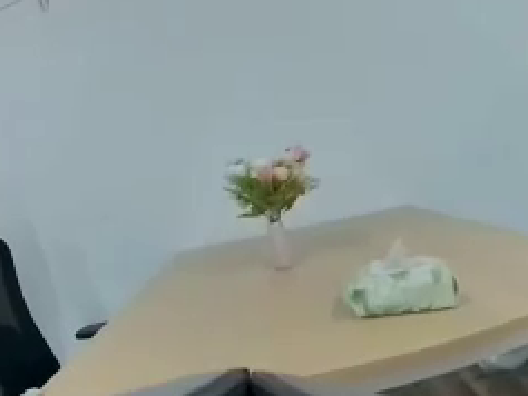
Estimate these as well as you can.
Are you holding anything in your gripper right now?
No, my gripper doesn't appear to be holding anything.

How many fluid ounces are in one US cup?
There are 8 fluid ounces in one US cup.

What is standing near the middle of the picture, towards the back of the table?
It is a vase of flowers.

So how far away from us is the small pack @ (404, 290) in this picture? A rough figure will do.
464 mm

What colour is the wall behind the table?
The wall is a pale bluish white.

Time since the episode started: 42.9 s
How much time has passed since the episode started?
42.9 seconds have passed since the episode started.

